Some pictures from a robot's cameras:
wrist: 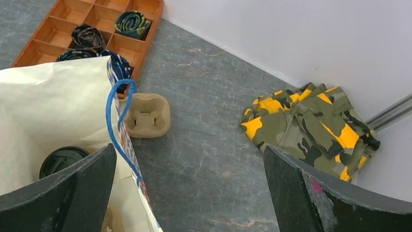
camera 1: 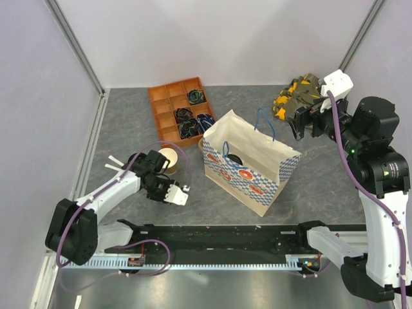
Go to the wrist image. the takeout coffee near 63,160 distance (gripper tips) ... 0.345 m
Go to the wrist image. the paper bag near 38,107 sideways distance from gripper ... left by 0.225 m
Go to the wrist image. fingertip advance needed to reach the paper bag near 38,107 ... 0.181 m
